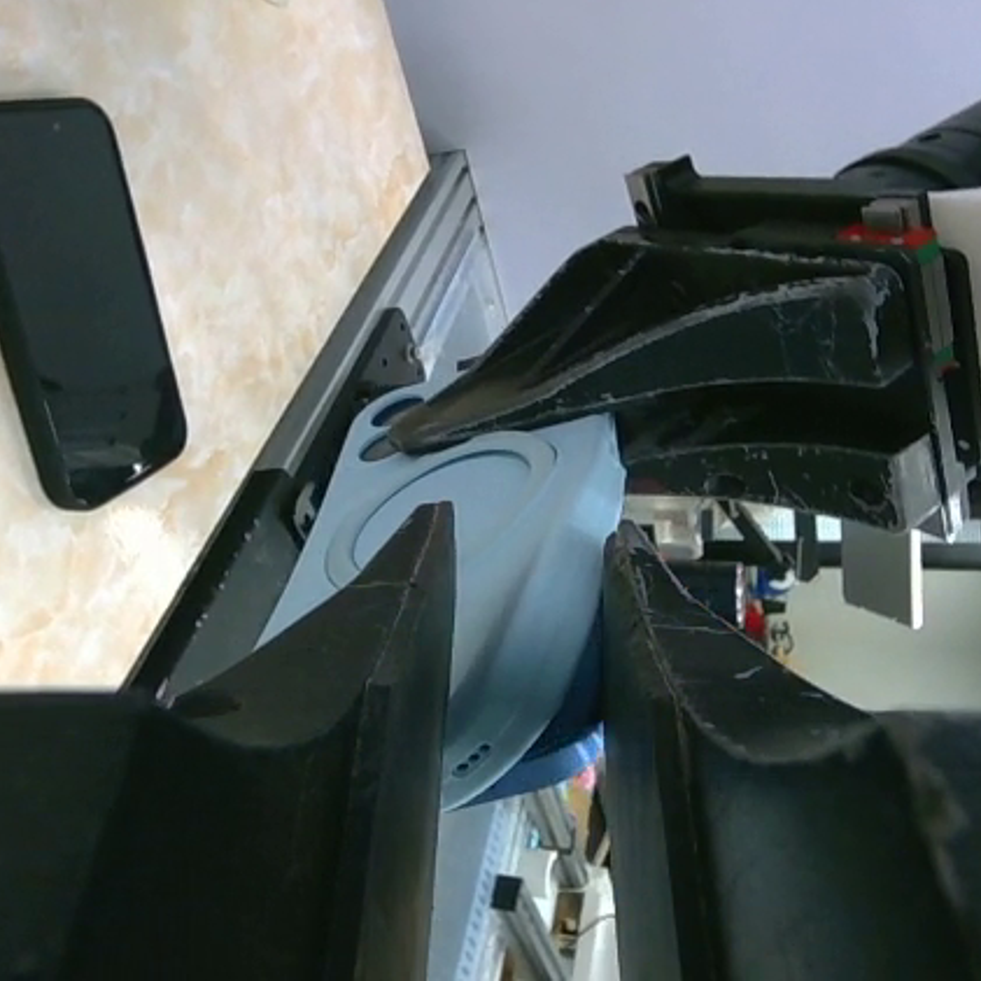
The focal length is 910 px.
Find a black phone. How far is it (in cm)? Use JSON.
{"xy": [33, 171], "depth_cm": 32.6}
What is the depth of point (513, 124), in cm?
75.6
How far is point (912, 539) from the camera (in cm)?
107.4
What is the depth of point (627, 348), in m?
0.203
